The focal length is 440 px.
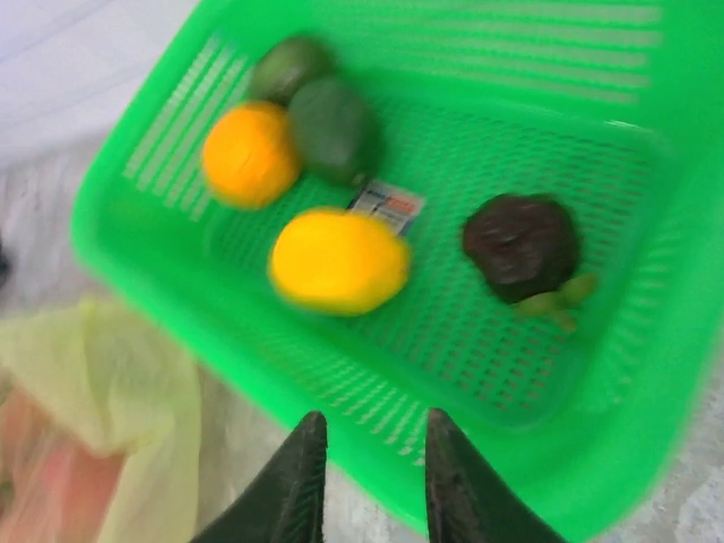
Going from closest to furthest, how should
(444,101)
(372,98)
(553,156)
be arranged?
(553,156)
(444,101)
(372,98)

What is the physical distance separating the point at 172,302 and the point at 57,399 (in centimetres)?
12.7

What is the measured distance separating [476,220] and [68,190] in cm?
51.4

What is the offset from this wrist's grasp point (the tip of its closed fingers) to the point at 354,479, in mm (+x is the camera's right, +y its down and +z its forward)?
(-6, 42, 68)

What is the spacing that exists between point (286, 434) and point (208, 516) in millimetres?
75

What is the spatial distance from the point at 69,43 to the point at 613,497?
0.581 meters

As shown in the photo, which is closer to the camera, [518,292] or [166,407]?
[518,292]

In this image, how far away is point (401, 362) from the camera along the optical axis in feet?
0.883

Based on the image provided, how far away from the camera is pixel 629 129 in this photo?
0.843ft

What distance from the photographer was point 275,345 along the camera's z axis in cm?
23.7

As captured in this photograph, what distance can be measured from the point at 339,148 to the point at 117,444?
0.775ft

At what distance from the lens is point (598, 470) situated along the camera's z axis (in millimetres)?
137

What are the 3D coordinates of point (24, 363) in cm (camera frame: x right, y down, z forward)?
(-22.4, 6.0, 28.6)

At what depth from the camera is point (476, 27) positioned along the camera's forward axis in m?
0.269

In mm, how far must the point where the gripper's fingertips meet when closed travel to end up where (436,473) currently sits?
21

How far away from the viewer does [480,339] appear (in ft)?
0.831

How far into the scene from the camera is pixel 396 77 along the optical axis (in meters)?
0.340

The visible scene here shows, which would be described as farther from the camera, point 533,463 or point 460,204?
point 460,204

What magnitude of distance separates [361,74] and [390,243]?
0.582ft

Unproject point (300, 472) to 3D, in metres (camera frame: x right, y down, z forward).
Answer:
(-0.010, 0.030, 0.067)

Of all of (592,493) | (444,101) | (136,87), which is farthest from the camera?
(136,87)

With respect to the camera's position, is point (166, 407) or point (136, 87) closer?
point (166, 407)

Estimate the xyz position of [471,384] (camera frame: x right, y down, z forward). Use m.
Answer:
(0.059, 0.062, 0.247)

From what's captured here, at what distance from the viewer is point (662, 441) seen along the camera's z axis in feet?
0.425

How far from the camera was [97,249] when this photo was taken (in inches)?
10.50

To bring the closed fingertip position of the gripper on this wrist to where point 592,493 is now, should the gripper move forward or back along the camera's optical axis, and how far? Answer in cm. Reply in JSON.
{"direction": "forward", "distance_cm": 4.0}

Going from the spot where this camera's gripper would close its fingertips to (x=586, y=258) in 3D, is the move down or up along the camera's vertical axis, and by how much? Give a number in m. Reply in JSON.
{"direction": "up", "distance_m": 0.042}
